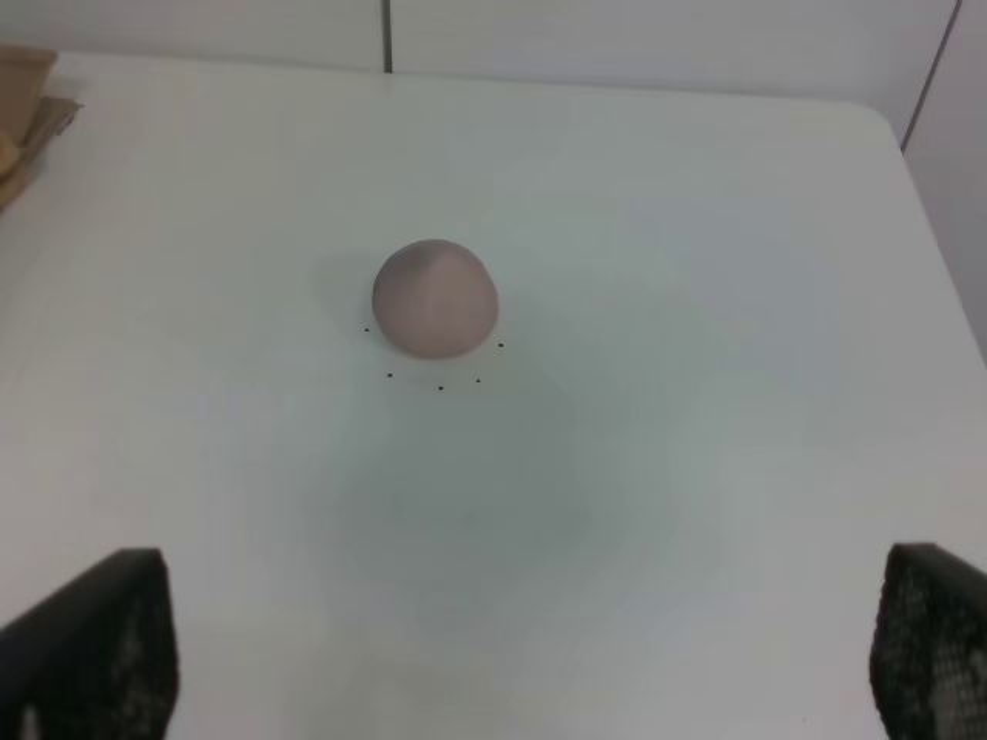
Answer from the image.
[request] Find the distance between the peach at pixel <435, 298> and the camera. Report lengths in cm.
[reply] It's 48.1 centimetres away.
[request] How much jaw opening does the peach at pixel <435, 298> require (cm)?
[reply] I'd say 6.7 centimetres.
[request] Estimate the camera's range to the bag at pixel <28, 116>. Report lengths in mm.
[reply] Roughly 597 millimetres.
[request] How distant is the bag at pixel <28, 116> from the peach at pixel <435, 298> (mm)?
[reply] About 313 millimetres apart.
